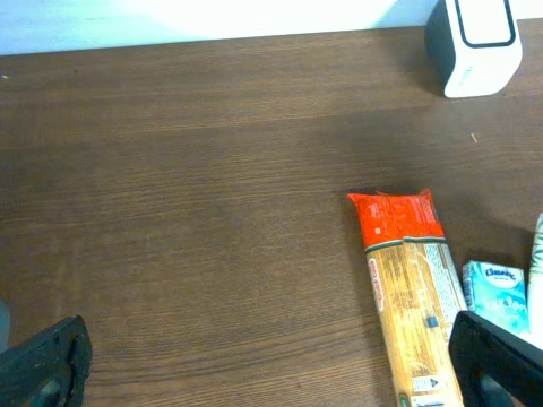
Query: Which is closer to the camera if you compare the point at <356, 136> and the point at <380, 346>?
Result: point at <380, 346>
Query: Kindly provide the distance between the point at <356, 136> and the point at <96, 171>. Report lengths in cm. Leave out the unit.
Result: 31.0
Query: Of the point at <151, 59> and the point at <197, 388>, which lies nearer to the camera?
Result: point at <197, 388>
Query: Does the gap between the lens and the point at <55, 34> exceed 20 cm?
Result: yes
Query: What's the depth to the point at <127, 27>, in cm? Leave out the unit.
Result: 48.0
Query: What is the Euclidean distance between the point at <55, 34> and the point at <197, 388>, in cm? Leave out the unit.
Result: 46.2
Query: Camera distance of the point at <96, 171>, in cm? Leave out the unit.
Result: 41.4
